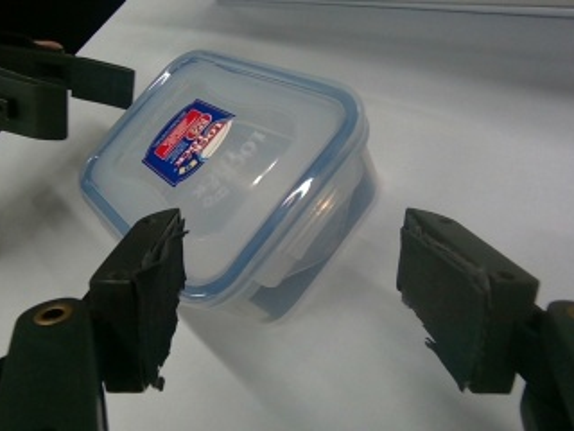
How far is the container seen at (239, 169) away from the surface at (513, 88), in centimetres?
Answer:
Around 12.1 cm, point to point.
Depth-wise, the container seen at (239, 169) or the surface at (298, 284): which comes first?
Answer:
Closer: the container seen at (239, 169)
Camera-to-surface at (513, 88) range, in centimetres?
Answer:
The camera is 16.8 cm from the surface at (513, 88).
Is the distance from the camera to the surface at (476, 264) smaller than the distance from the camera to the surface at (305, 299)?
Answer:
yes
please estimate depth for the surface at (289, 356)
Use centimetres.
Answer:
It's 15.1 cm away.
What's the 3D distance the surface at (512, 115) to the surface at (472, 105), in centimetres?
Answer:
I'd say 1.7 cm.
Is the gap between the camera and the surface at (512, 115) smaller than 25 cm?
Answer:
yes
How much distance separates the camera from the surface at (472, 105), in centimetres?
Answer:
It's about 17.2 cm away.
